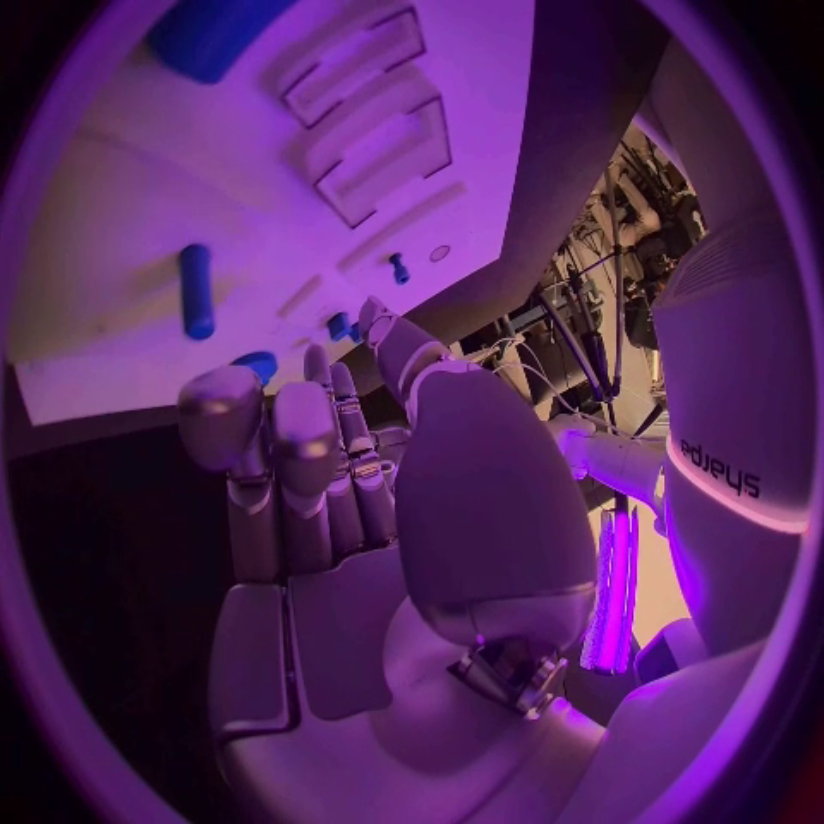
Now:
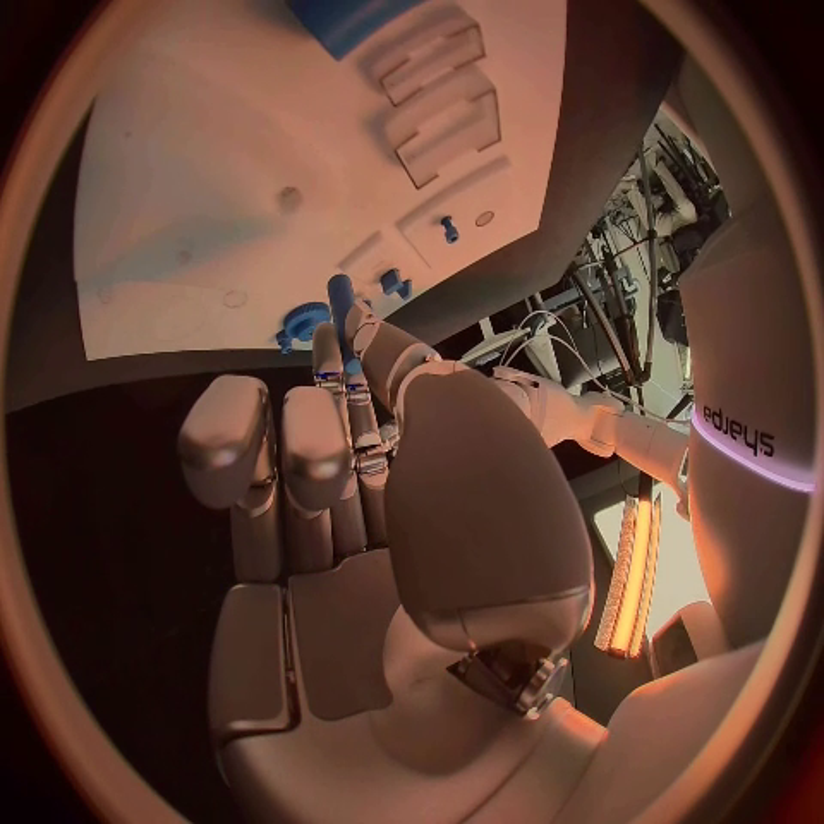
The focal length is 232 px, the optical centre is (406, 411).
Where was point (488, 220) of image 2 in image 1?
[443, 254]
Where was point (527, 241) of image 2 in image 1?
[488, 270]
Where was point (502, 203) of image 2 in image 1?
[458, 234]
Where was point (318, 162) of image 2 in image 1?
[234, 209]
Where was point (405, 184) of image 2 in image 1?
[337, 223]
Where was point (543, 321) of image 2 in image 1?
[510, 342]
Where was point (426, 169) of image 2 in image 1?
[361, 204]
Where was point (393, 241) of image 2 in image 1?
[336, 284]
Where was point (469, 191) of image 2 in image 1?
[418, 224]
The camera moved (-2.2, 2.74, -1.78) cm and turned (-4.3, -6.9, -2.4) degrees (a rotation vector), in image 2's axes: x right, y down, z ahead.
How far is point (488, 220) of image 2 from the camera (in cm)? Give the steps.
In image 1: (443, 254)
Lens distortion: too large to triangulate
Depth ≈ 21.7 cm
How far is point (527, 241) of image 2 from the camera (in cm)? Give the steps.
In image 1: (488, 270)
Lens distortion: too large to triangulate
Depth ≈ 30.1 cm
